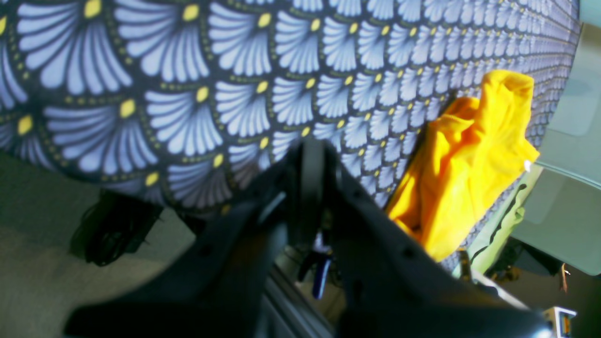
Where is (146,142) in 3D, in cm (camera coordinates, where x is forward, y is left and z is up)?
(9.8, 6.1, 1.1)

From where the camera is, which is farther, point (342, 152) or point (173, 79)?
point (342, 152)

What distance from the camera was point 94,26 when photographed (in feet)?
0.257

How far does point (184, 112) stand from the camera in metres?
0.103

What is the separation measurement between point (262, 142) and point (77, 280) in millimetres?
1028

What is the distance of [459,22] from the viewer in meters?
0.208

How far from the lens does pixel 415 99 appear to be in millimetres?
213

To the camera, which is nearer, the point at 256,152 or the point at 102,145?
the point at 102,145

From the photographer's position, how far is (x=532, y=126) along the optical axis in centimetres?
54.9

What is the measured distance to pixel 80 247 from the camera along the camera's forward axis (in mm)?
774

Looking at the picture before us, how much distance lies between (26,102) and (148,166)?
0.127ft

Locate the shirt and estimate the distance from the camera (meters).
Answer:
[465,160], 0.236 meters

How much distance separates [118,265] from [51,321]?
0.239 meters

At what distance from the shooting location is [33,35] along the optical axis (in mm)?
71

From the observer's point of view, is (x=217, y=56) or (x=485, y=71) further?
(x=485, y=71)

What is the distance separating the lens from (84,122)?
84 mm

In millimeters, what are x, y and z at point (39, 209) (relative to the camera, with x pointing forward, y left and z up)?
(682, 723, -104)

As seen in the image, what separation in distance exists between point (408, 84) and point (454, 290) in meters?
0.177
